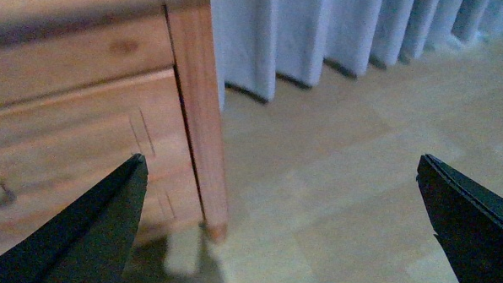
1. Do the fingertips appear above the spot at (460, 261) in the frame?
Yes.
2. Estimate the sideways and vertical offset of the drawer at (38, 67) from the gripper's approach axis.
17.3 centimetres left; 4.3 centimetres down.
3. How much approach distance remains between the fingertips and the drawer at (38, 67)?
15.6 centimetres.
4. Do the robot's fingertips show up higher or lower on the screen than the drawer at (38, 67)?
Lower.
